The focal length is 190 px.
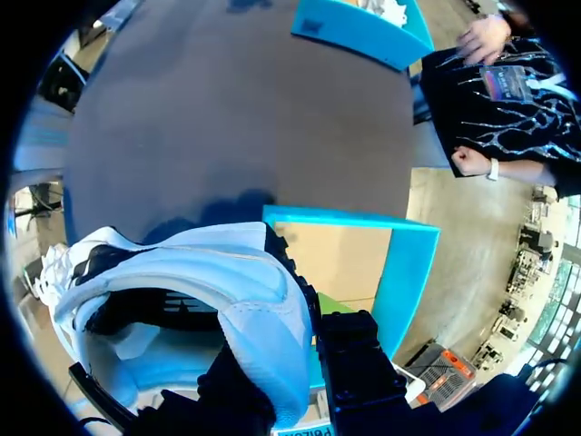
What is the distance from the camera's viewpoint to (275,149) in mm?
331

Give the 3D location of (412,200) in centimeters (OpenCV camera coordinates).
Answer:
(88.6, -18.7, 136.4)

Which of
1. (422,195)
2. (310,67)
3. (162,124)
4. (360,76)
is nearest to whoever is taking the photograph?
(162,124)

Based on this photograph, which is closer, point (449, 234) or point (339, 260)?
point (339, 260)

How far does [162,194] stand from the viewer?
0.967 ft

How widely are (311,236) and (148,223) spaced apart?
13.50 inches

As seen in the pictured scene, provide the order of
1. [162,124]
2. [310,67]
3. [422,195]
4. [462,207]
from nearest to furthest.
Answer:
[162,124] → [310,67] → [422,195] → [462,207]

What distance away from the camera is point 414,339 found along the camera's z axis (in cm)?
184.3

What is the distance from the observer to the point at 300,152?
342 millimetres

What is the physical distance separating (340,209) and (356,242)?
80 millimetres

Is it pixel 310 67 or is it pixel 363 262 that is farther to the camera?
pixel 363 262

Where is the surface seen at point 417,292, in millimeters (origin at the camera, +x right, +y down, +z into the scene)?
(229, 140, 317)

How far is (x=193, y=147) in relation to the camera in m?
0.293

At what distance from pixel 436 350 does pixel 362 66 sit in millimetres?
3355

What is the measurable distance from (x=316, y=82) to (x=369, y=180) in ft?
0.785

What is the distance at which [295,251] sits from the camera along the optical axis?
376 mm

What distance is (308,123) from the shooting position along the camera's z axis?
13.11 inches

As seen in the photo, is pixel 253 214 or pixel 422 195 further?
pixel 422 195

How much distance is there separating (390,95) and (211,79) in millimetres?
406

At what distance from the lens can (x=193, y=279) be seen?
0.253ft

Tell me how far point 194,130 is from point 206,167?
0.080 m

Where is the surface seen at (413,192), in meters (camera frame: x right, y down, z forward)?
(0.894, -0.253, 1.353)

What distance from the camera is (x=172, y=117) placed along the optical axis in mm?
267
